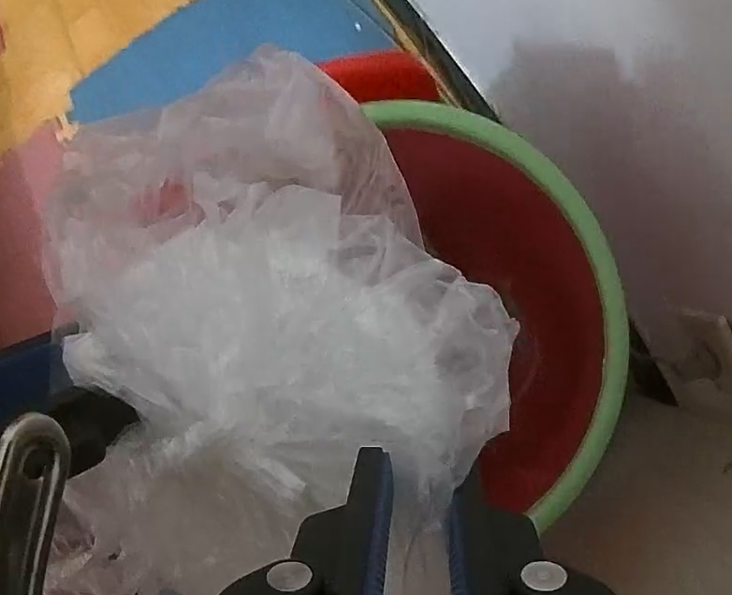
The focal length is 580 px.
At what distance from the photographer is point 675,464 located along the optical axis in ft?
1.342

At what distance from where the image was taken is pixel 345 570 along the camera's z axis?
82 mm

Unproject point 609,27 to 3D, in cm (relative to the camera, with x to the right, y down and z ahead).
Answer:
(14.7, -17.0, 30.9)

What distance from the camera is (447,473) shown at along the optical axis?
0.376ft

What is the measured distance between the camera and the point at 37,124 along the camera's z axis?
0.915 m

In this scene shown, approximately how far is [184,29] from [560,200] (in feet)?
2.726

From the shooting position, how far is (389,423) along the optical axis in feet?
0.393

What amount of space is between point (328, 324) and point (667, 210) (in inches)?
13.69

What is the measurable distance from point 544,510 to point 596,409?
5.4 centimetres

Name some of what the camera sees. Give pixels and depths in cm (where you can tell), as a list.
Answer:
- bag [270,289]
- bin [598,289]: 26.0 cm

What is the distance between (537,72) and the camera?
462mm

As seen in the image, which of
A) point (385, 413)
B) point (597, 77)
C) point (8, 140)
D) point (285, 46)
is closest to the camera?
point (385, 413)

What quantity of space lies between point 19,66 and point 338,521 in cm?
120.2

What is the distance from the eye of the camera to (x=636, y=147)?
0.377 meters

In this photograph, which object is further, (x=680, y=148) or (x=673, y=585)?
(x=680, y=148)

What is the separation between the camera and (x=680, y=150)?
31.7 cm

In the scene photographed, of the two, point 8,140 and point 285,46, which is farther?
point 8,140

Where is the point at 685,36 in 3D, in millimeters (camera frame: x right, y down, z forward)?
(160, -137, 242)
